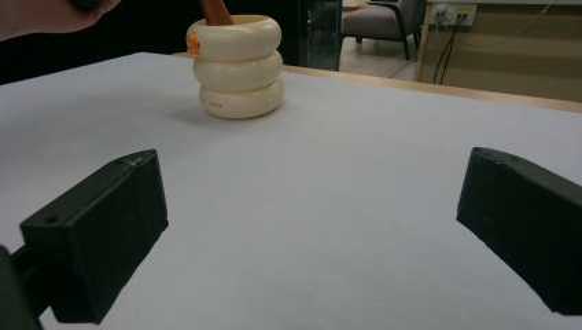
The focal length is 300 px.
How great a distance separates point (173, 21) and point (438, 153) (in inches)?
42.26

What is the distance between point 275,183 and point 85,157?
0.634ft

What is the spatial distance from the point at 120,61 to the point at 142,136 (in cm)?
40.0

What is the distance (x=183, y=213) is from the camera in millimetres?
215

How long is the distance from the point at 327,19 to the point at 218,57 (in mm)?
1768

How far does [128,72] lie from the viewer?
1.793ft

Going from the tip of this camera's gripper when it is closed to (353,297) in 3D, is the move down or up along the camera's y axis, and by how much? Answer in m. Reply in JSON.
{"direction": "down", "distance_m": 0.062}

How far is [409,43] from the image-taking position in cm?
352.9

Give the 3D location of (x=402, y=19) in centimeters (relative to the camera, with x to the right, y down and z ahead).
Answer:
(116.9, -150.5, 308.9)

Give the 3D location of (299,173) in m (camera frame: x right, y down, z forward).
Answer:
(0.008, 0.008, 0.251)

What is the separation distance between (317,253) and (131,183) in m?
0.129

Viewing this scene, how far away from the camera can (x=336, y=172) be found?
0.250m

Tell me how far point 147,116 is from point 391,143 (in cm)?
28.9

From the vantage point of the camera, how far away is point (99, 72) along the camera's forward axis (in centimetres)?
55.4

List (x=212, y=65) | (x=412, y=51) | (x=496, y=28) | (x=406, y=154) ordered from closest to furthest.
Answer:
(x=406, y=154) → (x=212, y=65) → (x=496, y=28) → (x=412, y=51)

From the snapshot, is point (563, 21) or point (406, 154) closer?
point (406, 154)

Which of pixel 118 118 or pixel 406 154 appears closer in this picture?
pixel 406 154

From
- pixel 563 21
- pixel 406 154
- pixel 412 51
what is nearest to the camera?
pixel 406 154

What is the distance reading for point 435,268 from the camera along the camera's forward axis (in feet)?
0.542

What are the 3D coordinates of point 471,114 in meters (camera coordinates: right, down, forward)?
(0.202, -0.056, 0.331)

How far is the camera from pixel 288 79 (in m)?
0.471

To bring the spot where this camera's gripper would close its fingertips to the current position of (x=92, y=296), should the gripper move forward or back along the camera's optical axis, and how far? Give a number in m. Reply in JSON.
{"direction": "back", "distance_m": 0.051}

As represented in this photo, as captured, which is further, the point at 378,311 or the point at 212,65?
the point at 212,65

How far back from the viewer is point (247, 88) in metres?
0.324

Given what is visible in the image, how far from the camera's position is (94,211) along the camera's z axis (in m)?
0.062

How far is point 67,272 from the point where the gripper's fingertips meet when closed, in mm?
77

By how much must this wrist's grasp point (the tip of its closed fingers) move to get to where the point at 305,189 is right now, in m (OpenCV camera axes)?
(0.003, 0.012, 0.120)
